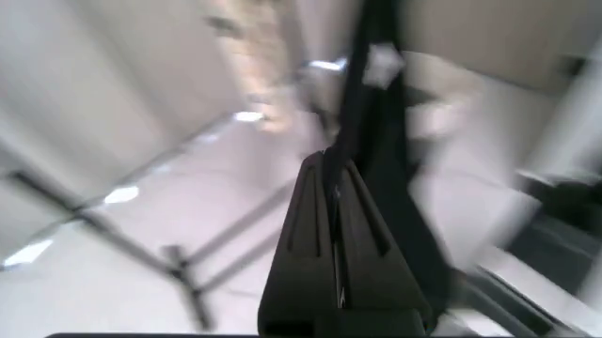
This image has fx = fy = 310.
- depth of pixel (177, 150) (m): 1.68
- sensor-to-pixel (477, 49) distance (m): 1.61
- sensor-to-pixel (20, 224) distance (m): 1.38
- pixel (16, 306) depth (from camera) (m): 1.31
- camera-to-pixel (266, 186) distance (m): 1.45
